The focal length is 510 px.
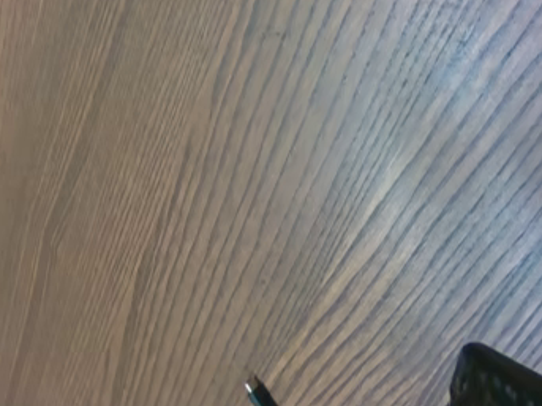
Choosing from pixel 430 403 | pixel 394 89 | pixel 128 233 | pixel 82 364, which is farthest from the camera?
pixel 82 364

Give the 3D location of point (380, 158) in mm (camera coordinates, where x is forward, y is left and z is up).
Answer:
(276, -56, 23)

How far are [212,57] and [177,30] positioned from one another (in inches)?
1.28

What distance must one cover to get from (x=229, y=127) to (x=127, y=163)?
0.094 meters

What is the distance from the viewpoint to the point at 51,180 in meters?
0.408

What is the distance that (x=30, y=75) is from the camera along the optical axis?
39.6 cm

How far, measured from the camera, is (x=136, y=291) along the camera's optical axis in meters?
0.382

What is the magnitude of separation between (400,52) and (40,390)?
0.434m

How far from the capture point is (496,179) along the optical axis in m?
0.252

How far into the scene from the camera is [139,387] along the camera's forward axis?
15.74 inches

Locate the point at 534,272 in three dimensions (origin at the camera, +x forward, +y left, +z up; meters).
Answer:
(0.253, -0.120, -0.031)

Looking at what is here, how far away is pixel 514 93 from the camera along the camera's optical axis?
0.242 m

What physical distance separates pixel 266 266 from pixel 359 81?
12.4 cm

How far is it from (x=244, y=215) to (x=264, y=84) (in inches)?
3.23

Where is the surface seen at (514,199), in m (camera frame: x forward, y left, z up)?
(0.251, -0.110, 0.002)

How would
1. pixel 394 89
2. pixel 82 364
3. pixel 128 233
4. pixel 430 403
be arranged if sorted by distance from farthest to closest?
pixel 82 364
pixel 128 233
pixel 430 403
pixel 394 89

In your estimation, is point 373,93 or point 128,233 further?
point 128,233

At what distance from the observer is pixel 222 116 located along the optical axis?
1.040 feet

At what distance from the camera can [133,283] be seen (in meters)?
0.382

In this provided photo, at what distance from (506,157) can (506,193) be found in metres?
0.017

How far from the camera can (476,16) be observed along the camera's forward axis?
0.242 meters

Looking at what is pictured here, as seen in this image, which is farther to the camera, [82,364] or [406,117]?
[82,364]
